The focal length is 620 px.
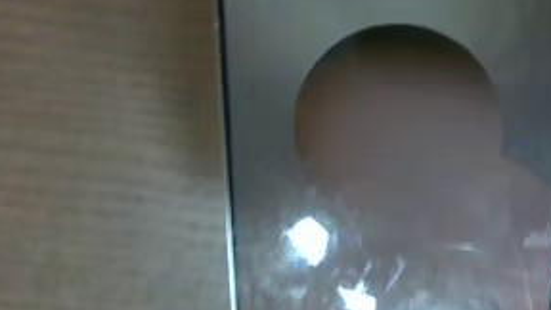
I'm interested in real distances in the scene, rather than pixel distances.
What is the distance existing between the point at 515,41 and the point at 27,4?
10.6 centimetres

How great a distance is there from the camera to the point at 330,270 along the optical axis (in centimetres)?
14.0

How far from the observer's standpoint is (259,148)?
0.445 feet

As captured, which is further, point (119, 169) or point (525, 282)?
point (119, 169)

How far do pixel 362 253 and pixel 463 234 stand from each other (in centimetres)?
2.3

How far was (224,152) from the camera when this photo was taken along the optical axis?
150 millimetres

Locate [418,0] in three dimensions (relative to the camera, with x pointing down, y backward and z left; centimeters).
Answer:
(-3.1, -12.2, -2.8)

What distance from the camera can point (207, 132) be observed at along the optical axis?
149mm

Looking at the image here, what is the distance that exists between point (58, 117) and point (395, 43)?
3.17 inches

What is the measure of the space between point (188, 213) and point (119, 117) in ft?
0.089

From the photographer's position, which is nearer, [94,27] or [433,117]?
[433,117]

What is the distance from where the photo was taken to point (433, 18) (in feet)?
0.401

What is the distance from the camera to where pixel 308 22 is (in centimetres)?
12.7

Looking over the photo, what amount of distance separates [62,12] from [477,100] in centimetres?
9.3

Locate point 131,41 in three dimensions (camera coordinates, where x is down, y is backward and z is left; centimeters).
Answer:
(-2.5, -14.7, 3.1)

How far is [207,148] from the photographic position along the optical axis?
15.0cm

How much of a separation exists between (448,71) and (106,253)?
0.095 metres

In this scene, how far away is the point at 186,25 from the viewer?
144 mm

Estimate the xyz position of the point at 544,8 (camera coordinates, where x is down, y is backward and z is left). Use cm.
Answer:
(-2.9, -11.8, -5.3)

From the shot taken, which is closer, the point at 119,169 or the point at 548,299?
the point at 548,299

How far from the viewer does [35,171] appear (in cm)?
15.9
